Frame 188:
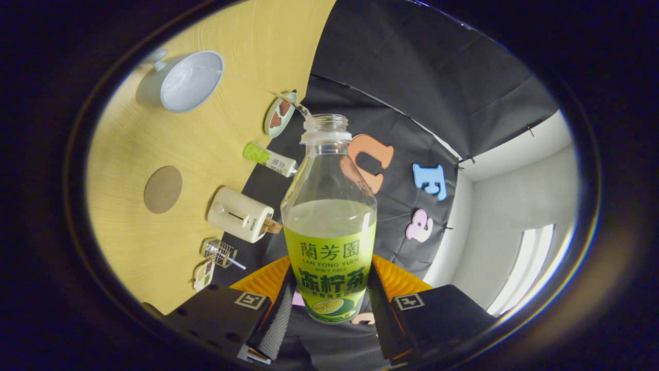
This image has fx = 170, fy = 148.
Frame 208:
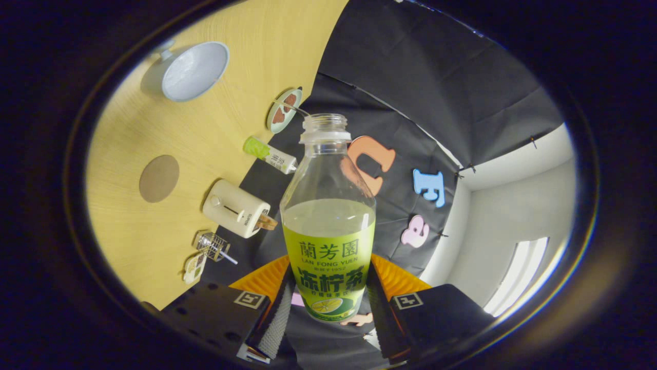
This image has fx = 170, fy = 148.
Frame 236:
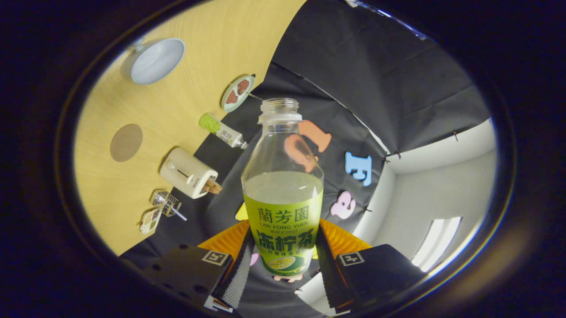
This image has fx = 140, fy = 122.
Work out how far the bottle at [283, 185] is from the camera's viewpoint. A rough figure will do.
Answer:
90 millimetres
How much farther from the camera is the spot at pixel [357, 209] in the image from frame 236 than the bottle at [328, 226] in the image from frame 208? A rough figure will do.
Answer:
940 millimetres
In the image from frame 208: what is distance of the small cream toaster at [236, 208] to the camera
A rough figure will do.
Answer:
416 millimetres
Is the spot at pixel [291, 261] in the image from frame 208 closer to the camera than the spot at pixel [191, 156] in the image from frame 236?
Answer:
yep
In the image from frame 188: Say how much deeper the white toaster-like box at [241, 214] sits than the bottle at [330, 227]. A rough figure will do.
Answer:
337 millimetres
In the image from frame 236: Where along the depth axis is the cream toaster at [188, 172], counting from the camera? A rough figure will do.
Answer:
400 millimetres
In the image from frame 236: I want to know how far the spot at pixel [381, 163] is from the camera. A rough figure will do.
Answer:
1150 millimetres
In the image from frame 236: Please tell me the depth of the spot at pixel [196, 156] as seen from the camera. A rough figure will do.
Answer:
619 millimetres
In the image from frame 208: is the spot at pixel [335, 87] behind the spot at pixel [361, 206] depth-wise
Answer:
yep
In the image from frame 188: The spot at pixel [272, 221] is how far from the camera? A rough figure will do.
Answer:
628 millimetres
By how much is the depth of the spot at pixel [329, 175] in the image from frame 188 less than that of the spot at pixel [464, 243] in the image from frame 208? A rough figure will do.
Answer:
1184 millimetres
